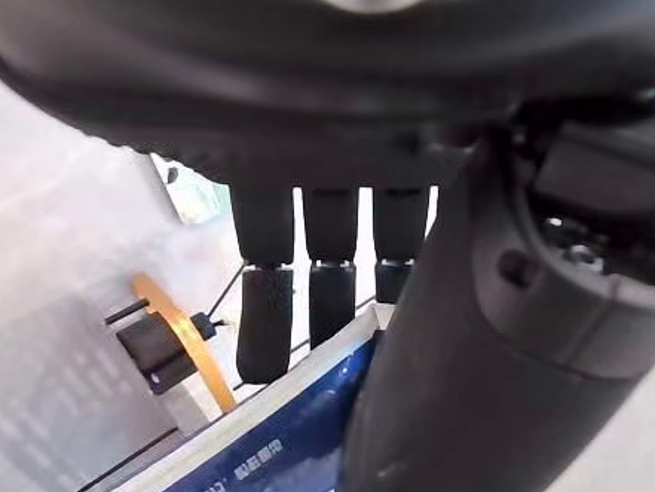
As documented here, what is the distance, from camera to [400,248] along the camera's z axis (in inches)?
5.07

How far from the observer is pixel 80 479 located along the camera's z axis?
1.441 feet

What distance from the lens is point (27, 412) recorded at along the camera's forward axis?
1.290 ft

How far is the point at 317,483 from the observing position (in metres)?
0.11

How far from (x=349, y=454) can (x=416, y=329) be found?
0.127ft

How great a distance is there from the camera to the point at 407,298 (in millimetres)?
67

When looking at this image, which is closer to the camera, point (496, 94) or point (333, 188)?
point (496, 94)

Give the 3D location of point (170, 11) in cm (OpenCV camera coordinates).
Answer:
(-1.4, -2.1, 4.5)

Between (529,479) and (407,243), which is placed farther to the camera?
(407,243)

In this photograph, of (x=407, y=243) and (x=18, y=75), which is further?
(x=407, y=243)

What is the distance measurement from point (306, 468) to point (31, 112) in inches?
13.34

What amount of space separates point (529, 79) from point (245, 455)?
0.313 ft

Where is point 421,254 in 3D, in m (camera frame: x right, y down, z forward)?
(0.014, 0.001, 0.065)

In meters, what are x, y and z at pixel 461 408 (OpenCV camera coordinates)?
(0.019, 0.023, 0.060)

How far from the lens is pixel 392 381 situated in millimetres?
70

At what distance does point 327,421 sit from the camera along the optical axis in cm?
10.9

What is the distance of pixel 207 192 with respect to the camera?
1.410ft

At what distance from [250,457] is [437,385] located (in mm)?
61

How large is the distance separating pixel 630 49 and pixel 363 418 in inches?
2.66

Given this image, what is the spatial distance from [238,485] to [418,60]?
98 millimetres

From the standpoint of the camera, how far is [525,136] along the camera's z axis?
0.05 meters
